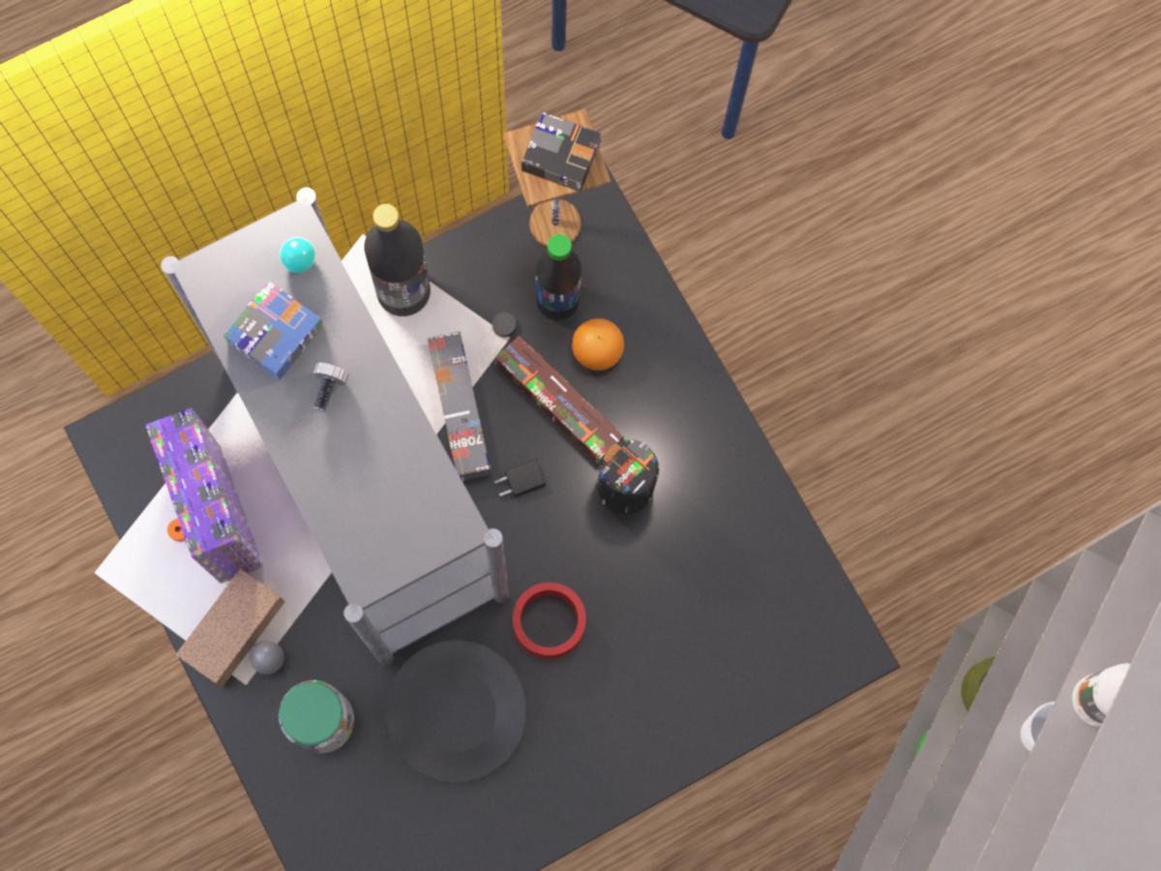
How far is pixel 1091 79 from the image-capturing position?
3654 millimetres

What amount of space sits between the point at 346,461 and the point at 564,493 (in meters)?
0.51

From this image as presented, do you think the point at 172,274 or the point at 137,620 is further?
the point at 137,620

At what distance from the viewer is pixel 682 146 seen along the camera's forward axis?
3.60 metres

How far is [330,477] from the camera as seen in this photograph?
2.06m

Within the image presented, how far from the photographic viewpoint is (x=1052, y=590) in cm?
285.1

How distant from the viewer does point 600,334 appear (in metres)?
2.49

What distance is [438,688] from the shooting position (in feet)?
8.00

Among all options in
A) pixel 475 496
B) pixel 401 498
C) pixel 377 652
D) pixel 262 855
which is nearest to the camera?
pixel 401 498

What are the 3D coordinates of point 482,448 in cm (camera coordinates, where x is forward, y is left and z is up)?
(247.7, 13.2, -1.8)

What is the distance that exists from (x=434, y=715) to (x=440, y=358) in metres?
0.48

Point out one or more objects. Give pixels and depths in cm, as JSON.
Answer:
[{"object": "bolt", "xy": [327, 383], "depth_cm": 205.6}, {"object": "box", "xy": [459, 405], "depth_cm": 249.0}]

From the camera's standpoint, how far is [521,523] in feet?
8.19

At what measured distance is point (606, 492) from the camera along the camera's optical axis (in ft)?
7.94

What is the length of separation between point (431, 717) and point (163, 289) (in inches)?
42.08

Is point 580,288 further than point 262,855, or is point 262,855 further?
point 262,855

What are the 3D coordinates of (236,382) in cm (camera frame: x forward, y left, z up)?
(208.0, 38.8, 6.0)

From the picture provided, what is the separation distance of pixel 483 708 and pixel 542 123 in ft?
2.52
